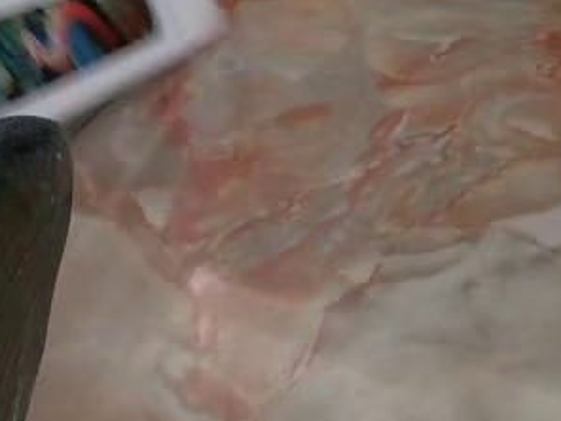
camera to the point at 190,209 longer than camera to the point at 235,42?
nope
By what amount is the point at 442,91 deeper than the point at 18,334?
239 mm
Is the point at 260,289 nearer than 120 mm to the camera or not?
nope
Estimate the distance from the camera to the point at 143,97.
355 mm
Estimate depth: the point at 518,52.
337 mm
